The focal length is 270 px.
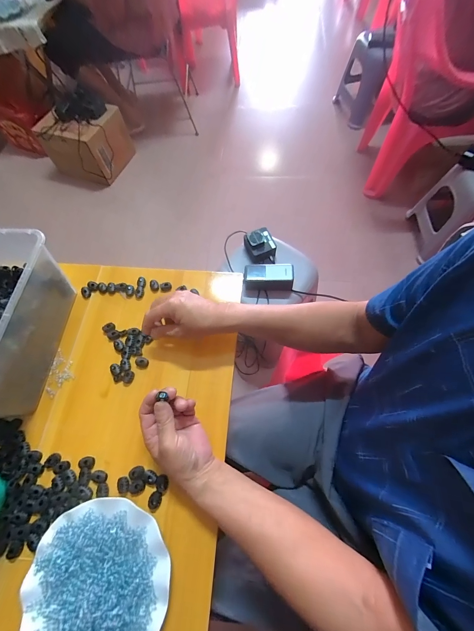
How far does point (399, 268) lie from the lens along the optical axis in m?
1.199

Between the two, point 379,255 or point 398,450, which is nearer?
point 398,450

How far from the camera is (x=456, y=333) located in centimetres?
24.2

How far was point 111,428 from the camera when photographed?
442mm

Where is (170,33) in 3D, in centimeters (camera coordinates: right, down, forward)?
(-31.1, -131.7, 127.9)

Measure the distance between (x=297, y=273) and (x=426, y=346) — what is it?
0.530 metres

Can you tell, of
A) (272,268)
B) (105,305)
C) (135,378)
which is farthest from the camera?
(272,268)

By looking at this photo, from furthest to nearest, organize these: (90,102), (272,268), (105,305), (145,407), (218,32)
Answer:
1. (218,32)
2. (90,102)
3. (272,268)
4. (105,305)
5. (145,407)

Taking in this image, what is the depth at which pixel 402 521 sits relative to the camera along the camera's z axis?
0.275 metres

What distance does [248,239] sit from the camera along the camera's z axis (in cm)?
76.3

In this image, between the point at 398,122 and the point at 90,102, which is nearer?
the point at 398,122

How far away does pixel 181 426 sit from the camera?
0.407 metres

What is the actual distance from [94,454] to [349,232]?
3.846 feet

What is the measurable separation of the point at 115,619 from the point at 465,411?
44.6 centimetres

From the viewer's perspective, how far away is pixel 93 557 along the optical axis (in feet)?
1.168

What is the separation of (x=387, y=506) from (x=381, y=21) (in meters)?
2.493

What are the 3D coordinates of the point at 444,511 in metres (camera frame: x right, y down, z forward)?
(0.181, 0.172, 0.240)

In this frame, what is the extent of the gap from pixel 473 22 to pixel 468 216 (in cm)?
57.1

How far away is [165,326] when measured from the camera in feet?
1.487

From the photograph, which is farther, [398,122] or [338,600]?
[398,122]

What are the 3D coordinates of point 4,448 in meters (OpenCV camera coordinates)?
(-0.366, 0.210, 0.432)

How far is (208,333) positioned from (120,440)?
221mm

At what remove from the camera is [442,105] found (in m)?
0.941
